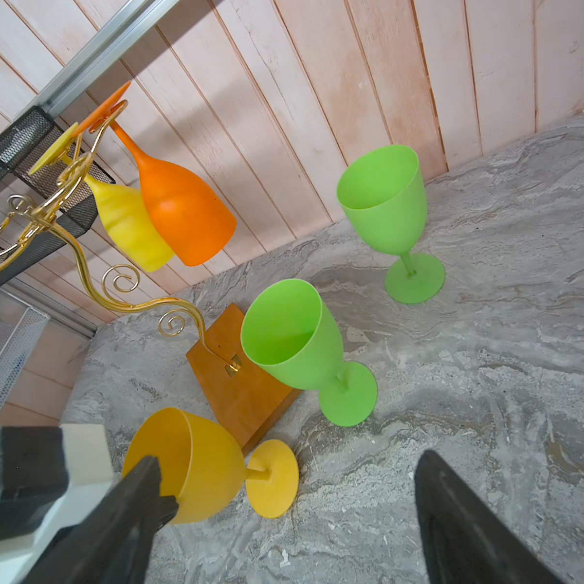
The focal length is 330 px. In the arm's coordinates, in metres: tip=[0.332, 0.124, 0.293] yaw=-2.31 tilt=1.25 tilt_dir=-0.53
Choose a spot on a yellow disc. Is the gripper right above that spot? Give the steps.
Yellow disc: pixel (271, 493)
Where the gripper would land: (463, 558)
Error right in the image ≈ -0.190 m
Error up in the image ≈ 0.061 m
Image right, in the arm's axes = (cos(yaw), sin(yaw)) = (cos(-2.31), sin(-2.31)) = (-0.674, -0.739)
Image up, in the arm's axes = (-sin(yaw), cos(yaw)) = (0.739, -0.674)
Move = error right × image right + error up × image up = -0.190 × (-0.674, -0.739) + 0.061 × (0.739, -0.674) = (0.173, 0.099) m
Goal = tip + move = (0.332, 0.124) + (0.173, 0.099) = (0.505, 0.223) m
Distance to move = √(0.173² + 0.099²) = 0.199 m
Lined up (within 0.02 m)? 0.199 ≥ 0.02, so no
